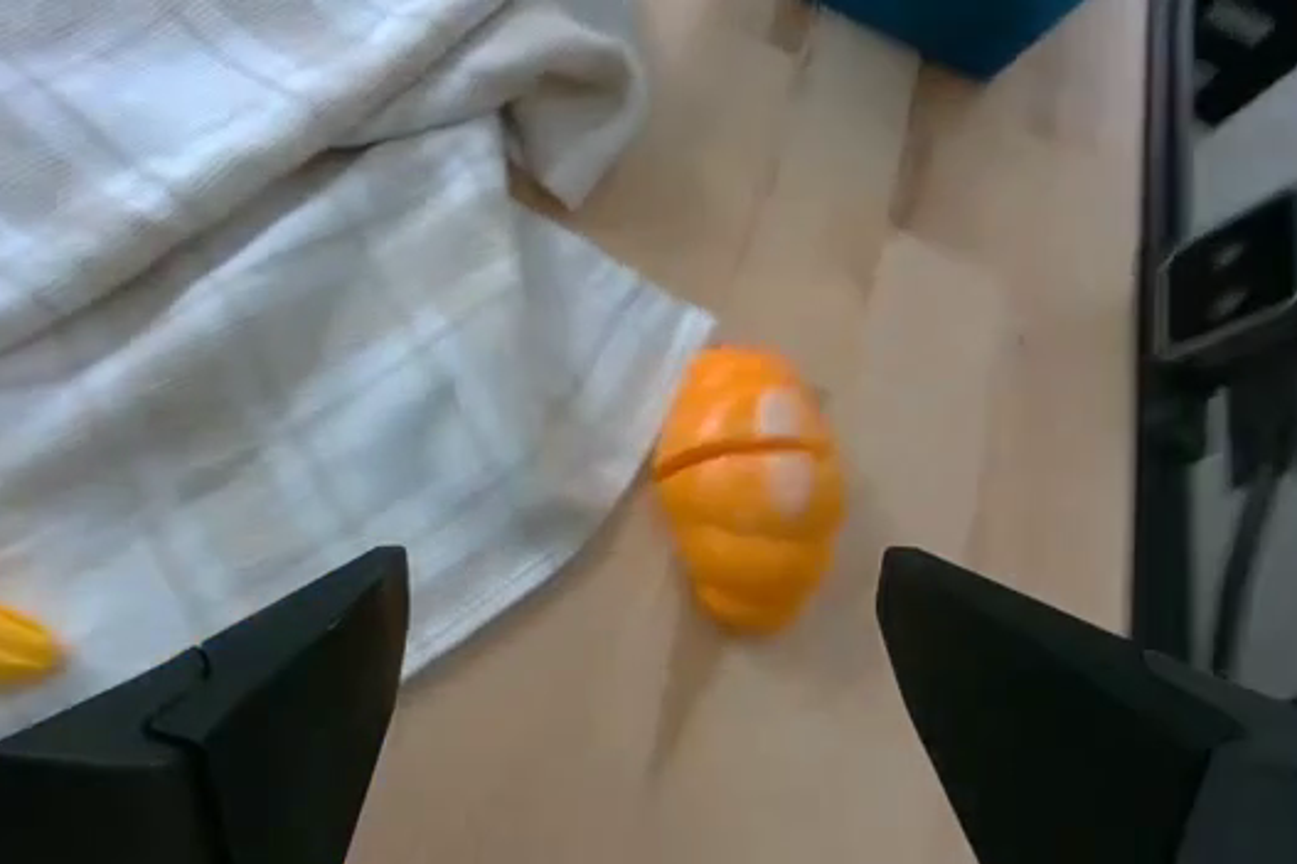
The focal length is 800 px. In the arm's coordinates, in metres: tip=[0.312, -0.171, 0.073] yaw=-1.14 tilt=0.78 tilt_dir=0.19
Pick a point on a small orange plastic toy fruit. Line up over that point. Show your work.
Small orange plastic toy fruit: pixel (749, 481)
Going straight down, the gripper lands at: (546, 673)
Error right in the picture ≈ 0.040 m
Error up in the picture ≈ 0.039 m
Picture right, in the arm's axes = (cos(yaw), sin(yaw)) = (cos(-1.14), sin(-1.14)) = (0.418, -0.909)
Picture up, in the arm's axes = (-sin(yaw), cos(yaw)) = (0.909, 0.418)
Move = error right × picture right + error up × picture up = 0.040 × (0.418, -0.909) + 0.039 × (0.909, 0.418) = (0.052, -0.020) m
Goal = tip + move = (0.312, -0.171) + (0.052, -0.020) = (0.364, -0.191) m
Distance to move = √(0.052² + (-0.020)²) = 0.056 m
Lined up to begin with (within 0.02 m)? 0.056 ≥ 0.02, so no
